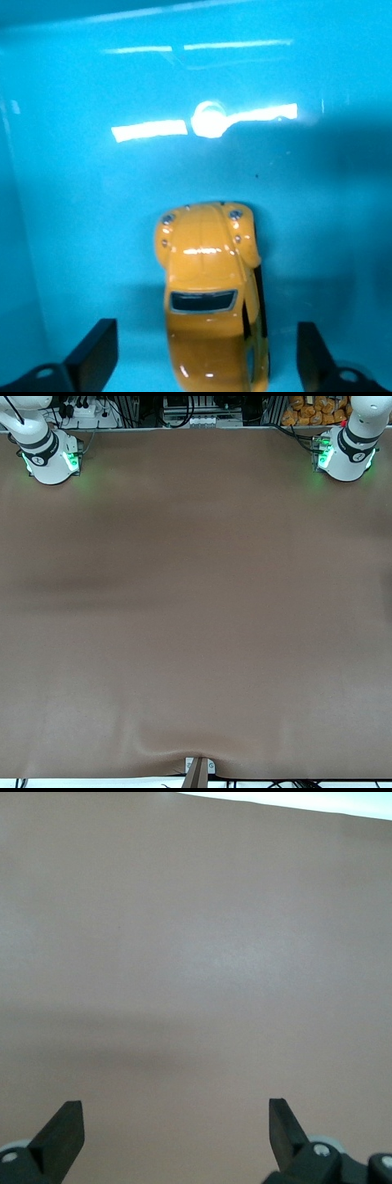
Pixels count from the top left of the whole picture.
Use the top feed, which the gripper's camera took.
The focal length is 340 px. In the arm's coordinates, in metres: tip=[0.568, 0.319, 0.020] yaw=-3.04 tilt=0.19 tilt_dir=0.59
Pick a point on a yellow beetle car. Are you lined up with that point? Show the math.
Yellow beetle car: at (211, 304)
Where the gripper would land: (207, 344)
Offset right in the picture ≈ 0.007 m
Offset up in the picture ≈ 0.029 m
Picture right, in the arm's axes = (cos(yaw), sin(yaw)) = (cos(-3.04), sin(-3.04)) = (-0.995, -0.101)
Picture up, in the arm's axes = (-sin(yaw), cos(yaw)) = (0.101, -0.995)
Move = offset right × picture right + offset up × picture up = 0.007 × (-0.995, -0.101) + 0.029 × (0.101, -0.995) = (-0.004, -0.030) m
Goal = tip + move = (0.568, 0.319) + (-0.004, -0.030) = (0.564, 0.289) m
Distance to move = √((-0.004)² + (-0.030)²) = 0.030 m
Lined up (within 0.02 m)? 0.030 ≥ 0.02, so no
